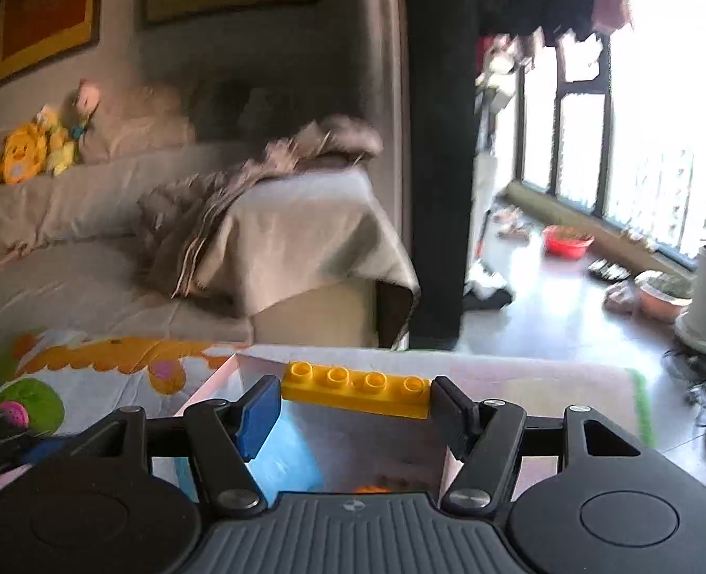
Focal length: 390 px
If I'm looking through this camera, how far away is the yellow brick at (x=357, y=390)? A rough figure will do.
I'd estimate 0.13 meters.
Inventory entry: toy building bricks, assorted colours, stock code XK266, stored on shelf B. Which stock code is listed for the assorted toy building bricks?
The stock code listed is XK266.
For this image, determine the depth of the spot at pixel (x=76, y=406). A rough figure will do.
0.34 meters.
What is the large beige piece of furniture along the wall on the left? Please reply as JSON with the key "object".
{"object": "sofa"}
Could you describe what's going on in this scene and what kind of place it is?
This looks like a lived-in home, seen from just behind a dark two-fingered gripper at work over a table with a colourful cloth. Behind it is a beige sofa with some soft toys and draped fabric, and to the right a bright area with large windows has basins and other items on the floor.
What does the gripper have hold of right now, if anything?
A yellow toy building brick
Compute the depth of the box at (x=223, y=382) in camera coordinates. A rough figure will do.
Looks like 0.31 meters.
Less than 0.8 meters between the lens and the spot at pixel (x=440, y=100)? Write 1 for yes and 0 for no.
0
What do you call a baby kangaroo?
A joey
